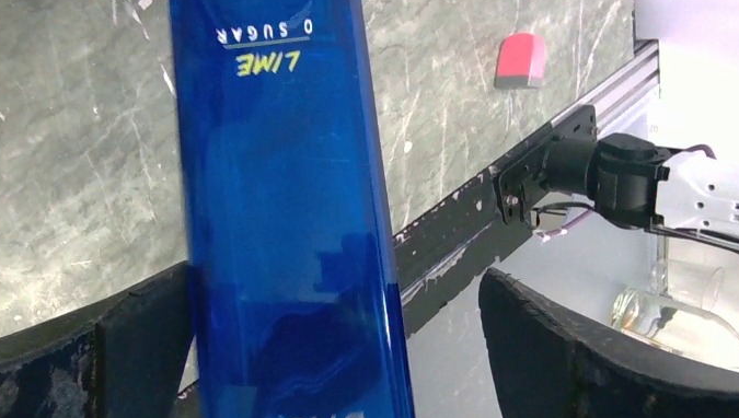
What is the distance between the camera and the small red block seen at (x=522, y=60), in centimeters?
Looks like 47 cm.
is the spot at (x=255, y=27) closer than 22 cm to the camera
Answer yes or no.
Yes
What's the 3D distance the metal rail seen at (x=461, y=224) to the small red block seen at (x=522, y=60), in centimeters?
18 cm
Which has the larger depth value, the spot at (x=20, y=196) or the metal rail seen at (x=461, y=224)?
The metal rail seen at (x=461, y=224) sits farther back.
